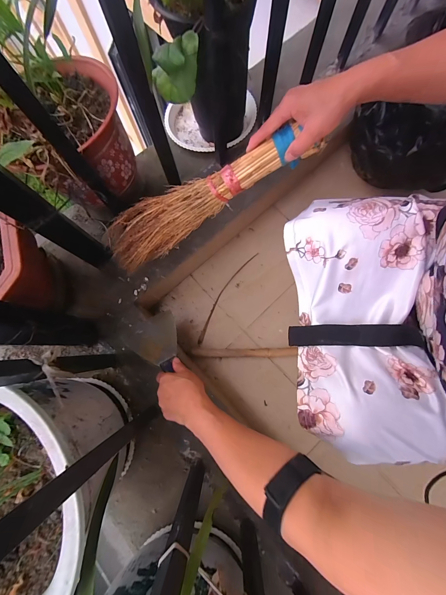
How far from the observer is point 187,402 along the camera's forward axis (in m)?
0.371

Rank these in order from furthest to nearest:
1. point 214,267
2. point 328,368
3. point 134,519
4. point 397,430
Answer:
point 214,267 → point 134,519 → point 328,368 → point 397,430

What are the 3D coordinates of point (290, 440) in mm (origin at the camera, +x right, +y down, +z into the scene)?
(154, 327, 588)

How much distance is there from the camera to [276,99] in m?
0.662

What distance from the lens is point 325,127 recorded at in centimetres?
31.8

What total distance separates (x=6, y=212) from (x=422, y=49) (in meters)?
0.513

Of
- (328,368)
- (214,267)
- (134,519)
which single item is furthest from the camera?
(214,267)

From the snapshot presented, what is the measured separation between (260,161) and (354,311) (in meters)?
0.270

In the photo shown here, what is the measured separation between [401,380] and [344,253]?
18.1cm

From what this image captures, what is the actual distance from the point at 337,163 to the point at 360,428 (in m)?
0.693

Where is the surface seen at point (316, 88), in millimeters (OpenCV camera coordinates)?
(114, -255, 314)

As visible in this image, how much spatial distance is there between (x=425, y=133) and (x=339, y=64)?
0.313m

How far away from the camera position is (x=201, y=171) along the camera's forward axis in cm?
60.5

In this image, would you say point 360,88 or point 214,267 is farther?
point 214,267

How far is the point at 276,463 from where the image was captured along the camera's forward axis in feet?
0.887

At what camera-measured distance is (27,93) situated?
0.256 metres

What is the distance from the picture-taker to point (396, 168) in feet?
1.924

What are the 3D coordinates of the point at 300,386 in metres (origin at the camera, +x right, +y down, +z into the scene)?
(0.111, 0.127, 0.367)

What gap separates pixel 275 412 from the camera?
60.6 centimetres

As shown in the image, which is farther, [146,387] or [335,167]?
[335,167]

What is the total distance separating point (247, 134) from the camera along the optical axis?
583 mm

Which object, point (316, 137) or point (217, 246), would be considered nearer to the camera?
point (316, 137)

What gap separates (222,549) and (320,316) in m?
0.403
